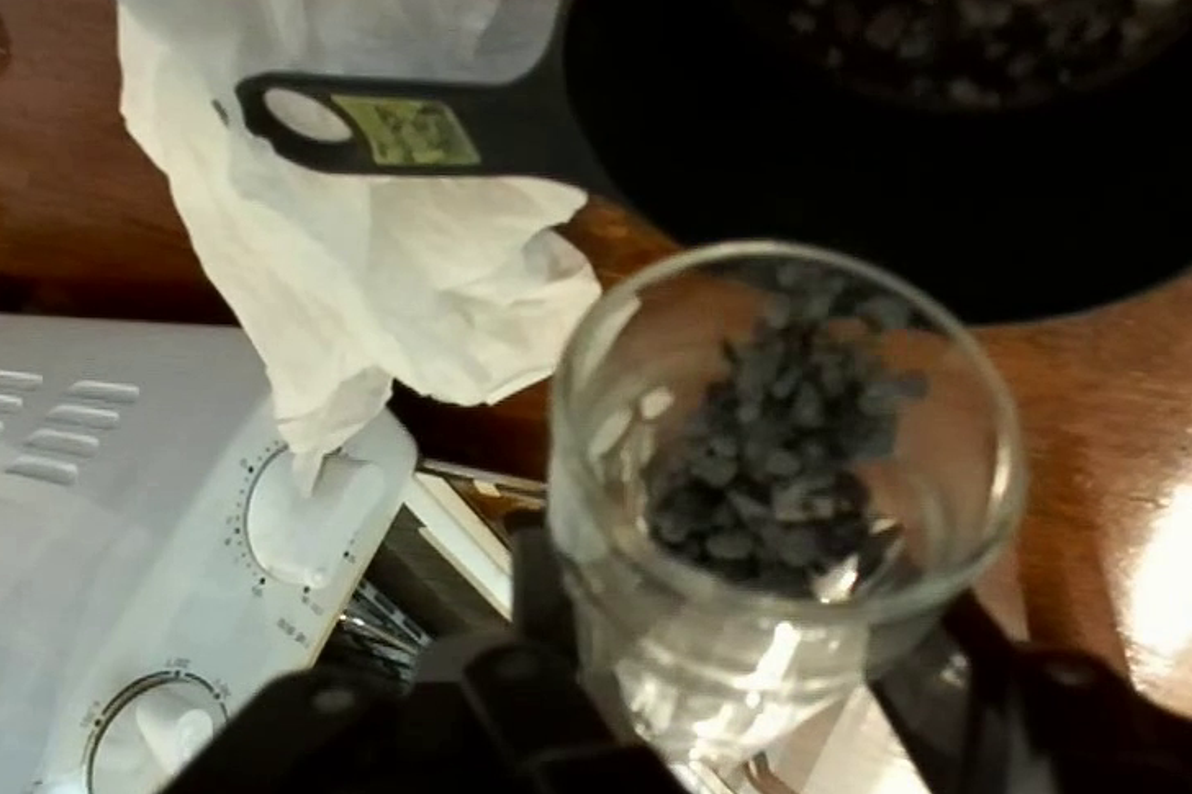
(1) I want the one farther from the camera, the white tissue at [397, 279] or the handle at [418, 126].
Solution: the white tissue
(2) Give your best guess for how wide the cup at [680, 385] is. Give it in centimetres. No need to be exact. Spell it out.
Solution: six centimetres
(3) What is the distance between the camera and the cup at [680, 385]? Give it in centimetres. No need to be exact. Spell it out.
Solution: fifteen centimetres
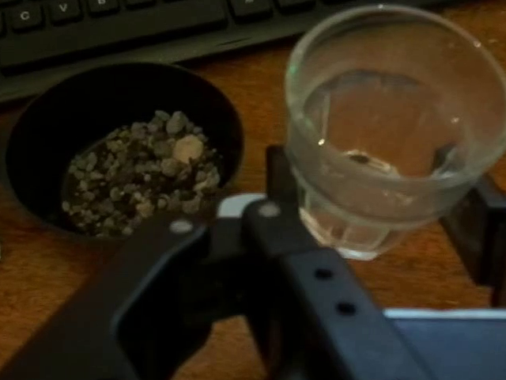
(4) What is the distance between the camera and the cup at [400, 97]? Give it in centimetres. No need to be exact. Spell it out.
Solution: seventeen centimetres
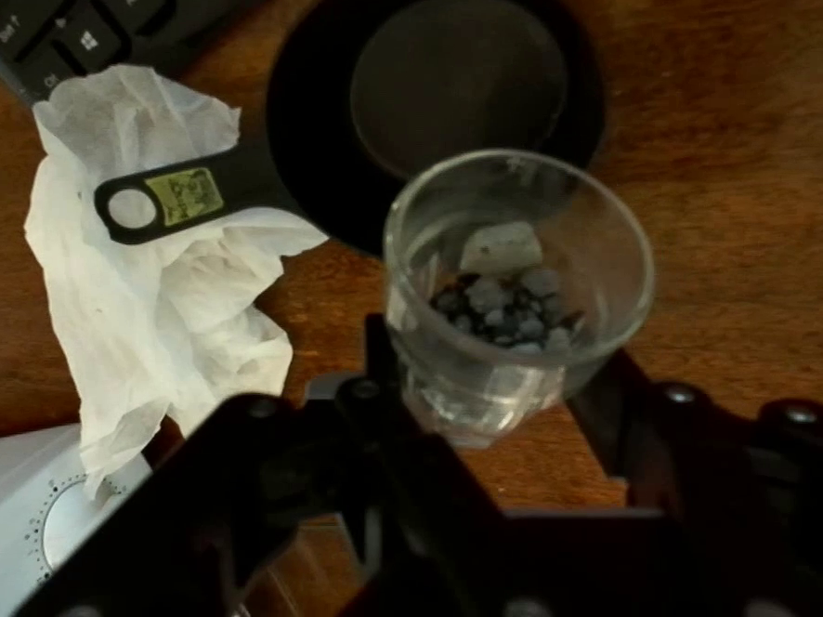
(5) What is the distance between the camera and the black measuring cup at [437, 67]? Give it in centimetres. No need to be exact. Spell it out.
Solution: twenty centimetres
